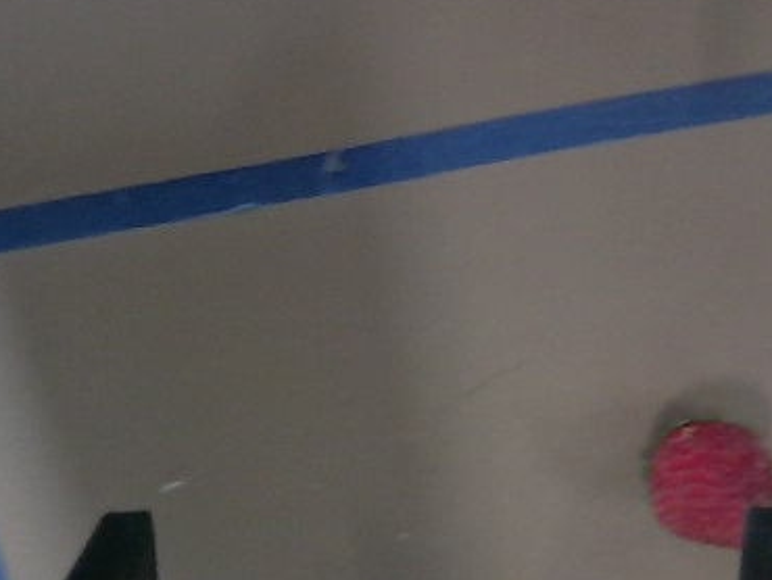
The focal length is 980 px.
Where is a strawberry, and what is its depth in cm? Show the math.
Location: (714, 482)
Endpoints: (675, 533), (746, 427)
Size in the image = sqrt((746 - 675)^2 + (533 - 427)^2) = 128 px
Actual size: about 3.1 cm
Distance = focal length * actual size / size in the image = 980 * 3.1 / 128 = 23.7 cm
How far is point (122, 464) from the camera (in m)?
0.24
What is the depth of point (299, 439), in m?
0.24
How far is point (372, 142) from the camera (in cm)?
21.2
